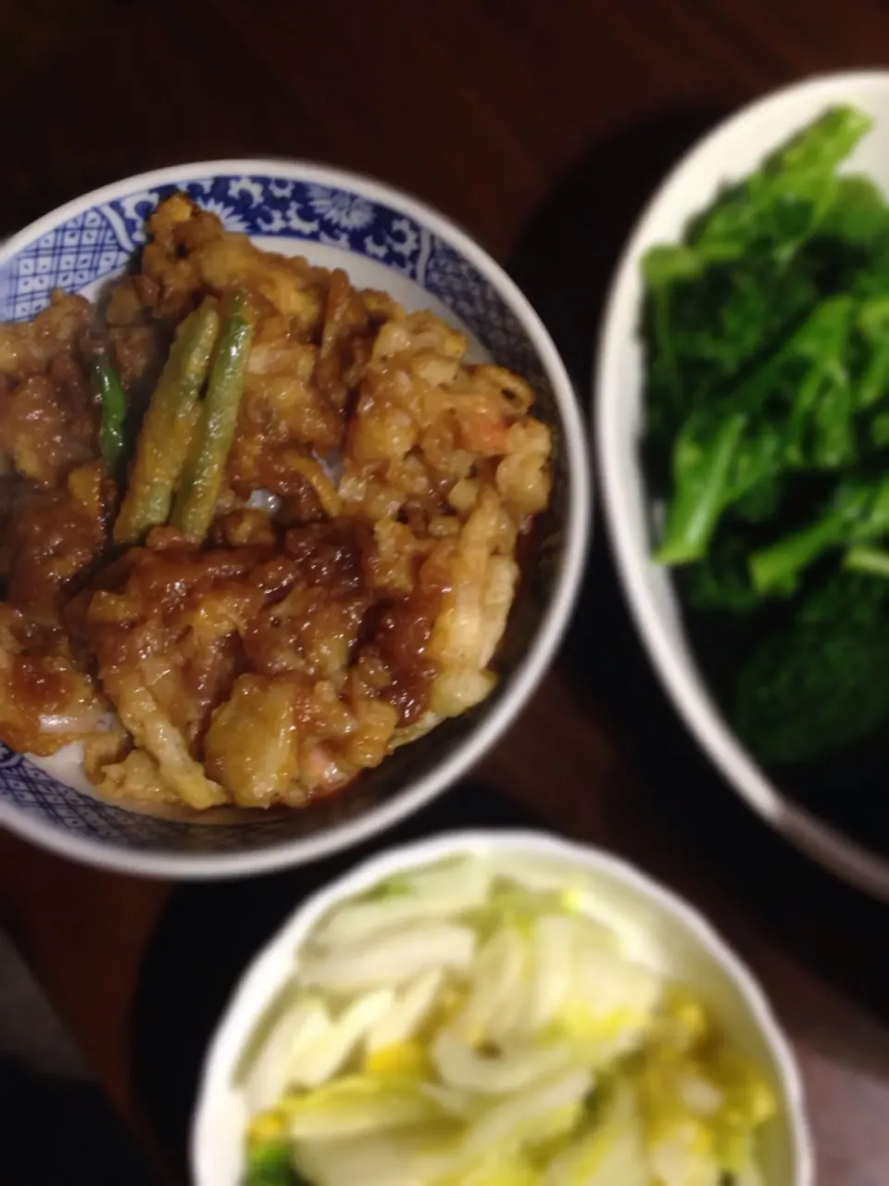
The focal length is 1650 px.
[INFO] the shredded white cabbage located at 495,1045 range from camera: 38.8 centimetres.
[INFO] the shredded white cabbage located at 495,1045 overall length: 11.5 centimetres.
